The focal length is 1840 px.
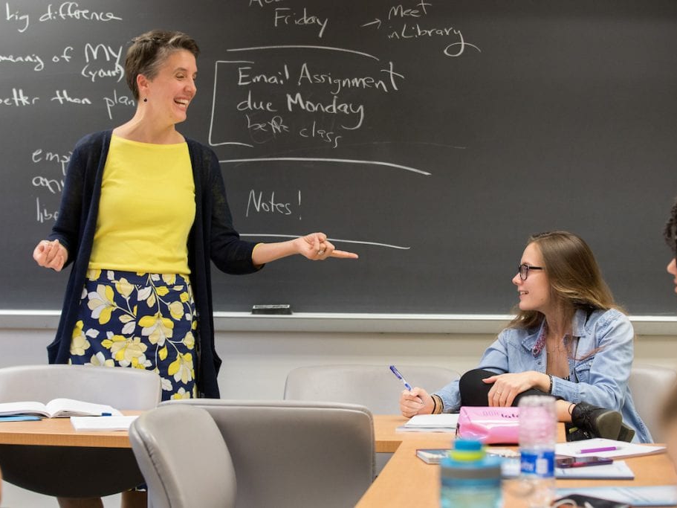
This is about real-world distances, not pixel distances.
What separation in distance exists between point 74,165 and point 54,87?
1.64 m

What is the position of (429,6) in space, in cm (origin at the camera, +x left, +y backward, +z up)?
(-39, -791, 106)

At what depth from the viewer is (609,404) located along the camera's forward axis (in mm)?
5678

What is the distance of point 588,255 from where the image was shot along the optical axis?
6345 mm

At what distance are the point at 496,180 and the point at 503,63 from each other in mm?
500

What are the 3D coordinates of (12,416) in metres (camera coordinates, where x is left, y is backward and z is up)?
(1.01, -5.69, -0.50)

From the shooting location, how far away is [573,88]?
25.7ft

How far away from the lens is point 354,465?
4435 mm

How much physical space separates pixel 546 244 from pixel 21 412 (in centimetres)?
190

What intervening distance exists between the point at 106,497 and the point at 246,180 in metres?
1.63

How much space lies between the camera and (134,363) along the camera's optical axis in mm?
6654

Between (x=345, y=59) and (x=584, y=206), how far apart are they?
1.21 meters

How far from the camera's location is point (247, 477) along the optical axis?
4.51m

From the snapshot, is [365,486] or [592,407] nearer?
[365,486]

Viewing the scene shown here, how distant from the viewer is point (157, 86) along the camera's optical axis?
6.74 meters

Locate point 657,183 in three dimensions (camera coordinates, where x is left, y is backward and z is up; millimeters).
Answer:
(-1345, -7773, 298)

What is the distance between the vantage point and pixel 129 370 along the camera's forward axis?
6.42 m

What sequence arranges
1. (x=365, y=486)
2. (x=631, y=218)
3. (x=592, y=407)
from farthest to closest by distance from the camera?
(x=631, y=218), (x=592, y=407), (x=365, y=486)

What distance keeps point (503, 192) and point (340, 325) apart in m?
0.90

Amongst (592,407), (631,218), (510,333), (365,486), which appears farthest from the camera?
(631,218)

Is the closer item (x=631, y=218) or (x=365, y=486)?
(x=365, y=486)

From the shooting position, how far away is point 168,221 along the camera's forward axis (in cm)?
665

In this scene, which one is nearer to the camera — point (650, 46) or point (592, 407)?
point (592, 407)
